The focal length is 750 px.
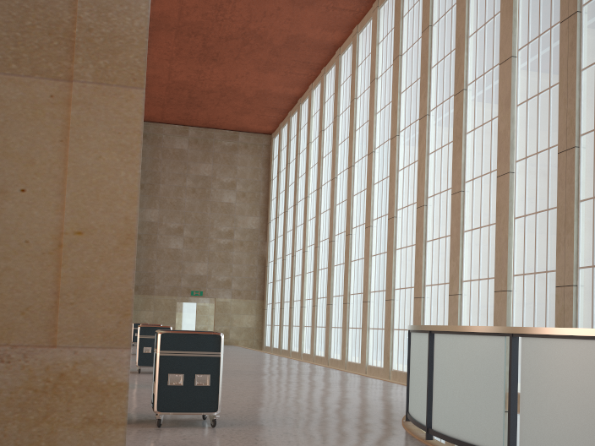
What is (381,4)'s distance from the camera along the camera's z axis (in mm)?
35674

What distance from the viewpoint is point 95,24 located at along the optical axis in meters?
6.11

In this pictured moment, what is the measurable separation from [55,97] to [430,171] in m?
23.4

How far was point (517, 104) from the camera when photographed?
2208cm

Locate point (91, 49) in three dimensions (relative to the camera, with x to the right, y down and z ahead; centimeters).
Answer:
(-161, -135, 608)

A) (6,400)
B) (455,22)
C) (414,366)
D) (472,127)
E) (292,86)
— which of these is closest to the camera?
(6,400)

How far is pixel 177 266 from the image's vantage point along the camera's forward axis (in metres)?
59.4

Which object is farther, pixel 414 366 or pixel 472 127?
pixel 472 127

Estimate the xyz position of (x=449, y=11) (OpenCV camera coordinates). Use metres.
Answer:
(5.58, -7.74, 27.81)

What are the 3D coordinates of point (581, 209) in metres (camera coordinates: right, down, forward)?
(7.09, -0.33, 18.38)

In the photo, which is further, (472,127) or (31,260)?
(472,127)

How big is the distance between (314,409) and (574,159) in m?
9.27

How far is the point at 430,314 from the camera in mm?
27138

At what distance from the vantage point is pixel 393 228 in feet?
103

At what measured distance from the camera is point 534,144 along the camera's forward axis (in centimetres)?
2095

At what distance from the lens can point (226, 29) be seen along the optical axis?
41006mm

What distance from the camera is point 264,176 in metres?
61.9

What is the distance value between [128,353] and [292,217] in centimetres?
4700

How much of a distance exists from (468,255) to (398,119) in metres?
9.47

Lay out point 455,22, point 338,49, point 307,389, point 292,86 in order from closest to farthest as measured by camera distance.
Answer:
point 307,389 < point 455,22 < point 338,49 < point 292,86

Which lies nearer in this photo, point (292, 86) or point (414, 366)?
point (414, 366)

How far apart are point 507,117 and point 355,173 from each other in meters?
16.2

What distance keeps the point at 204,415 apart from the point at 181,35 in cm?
3258
